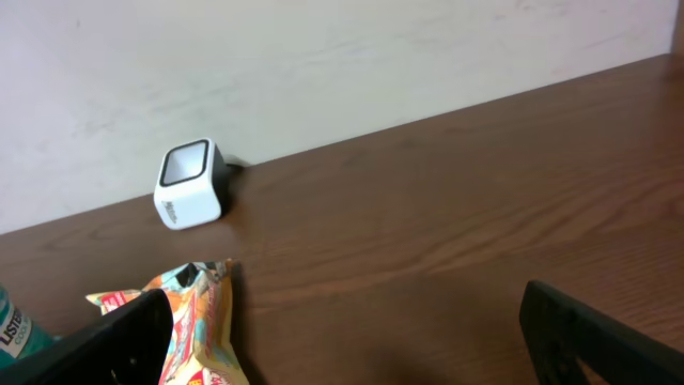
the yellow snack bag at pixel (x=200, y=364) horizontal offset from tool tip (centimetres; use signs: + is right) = -9.1
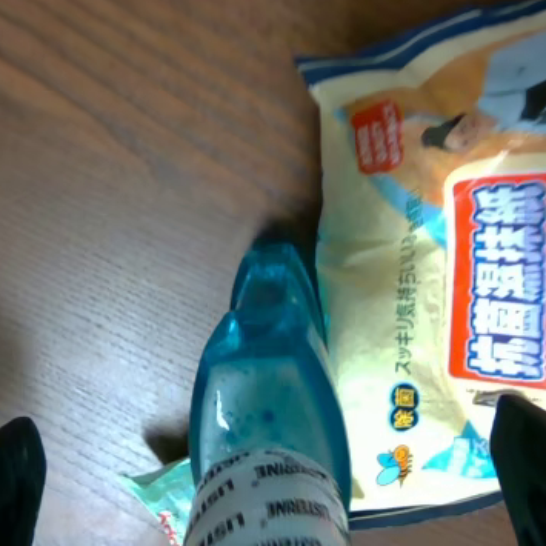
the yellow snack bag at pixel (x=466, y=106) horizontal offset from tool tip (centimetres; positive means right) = +7.2
